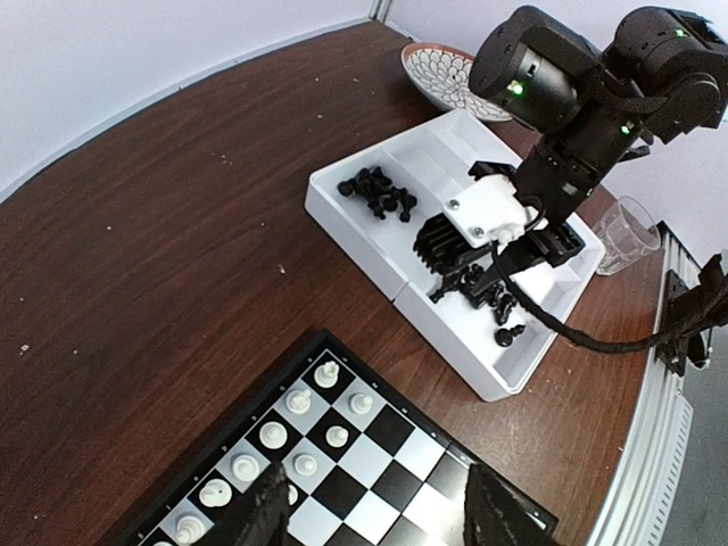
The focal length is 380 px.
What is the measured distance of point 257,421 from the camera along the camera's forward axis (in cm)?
25.9

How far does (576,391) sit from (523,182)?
247 millimetres

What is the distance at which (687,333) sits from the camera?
0.45 metres

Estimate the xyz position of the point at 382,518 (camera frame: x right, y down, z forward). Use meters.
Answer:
(0.007, 0.175, 0.250)

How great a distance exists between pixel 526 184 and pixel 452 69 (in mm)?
430

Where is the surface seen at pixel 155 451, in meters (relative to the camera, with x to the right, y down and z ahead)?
(-0.165, 0.126, 0.239)

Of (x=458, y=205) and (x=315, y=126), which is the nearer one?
(x=458, y=205)

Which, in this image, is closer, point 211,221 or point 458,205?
point 458,205

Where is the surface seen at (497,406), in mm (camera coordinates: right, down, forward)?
(117, 116, 336)

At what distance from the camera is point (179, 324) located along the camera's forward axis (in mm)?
289

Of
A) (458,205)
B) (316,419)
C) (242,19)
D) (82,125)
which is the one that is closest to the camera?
(458,205)

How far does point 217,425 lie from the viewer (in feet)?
0.86

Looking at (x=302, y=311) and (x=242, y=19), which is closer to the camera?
(x=302, y=311)

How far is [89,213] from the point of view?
304 millimetres

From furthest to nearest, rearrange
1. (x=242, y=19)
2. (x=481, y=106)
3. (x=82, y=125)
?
(x=481, y=106)
(x=242, y=19)
(x=82, y=125)

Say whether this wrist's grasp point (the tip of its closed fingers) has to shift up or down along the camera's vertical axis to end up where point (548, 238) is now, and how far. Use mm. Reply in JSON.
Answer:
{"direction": "up", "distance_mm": 86}

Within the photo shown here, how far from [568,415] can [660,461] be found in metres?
0.18

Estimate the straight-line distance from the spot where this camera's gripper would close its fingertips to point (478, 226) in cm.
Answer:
17.8

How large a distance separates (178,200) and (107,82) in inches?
7.74

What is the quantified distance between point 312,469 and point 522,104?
0.28m

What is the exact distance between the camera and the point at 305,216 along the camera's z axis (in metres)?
0.37

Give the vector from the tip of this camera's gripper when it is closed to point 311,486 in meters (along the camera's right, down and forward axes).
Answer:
(-0.046, 0.093, 0.154)

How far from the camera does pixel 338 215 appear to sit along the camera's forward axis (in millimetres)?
338

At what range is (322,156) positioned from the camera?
41.5cm

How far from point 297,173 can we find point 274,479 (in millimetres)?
357

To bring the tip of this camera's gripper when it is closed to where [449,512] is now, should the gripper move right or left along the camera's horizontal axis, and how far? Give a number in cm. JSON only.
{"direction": "right", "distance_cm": 6.0}

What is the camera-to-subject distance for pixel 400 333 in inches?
13.52
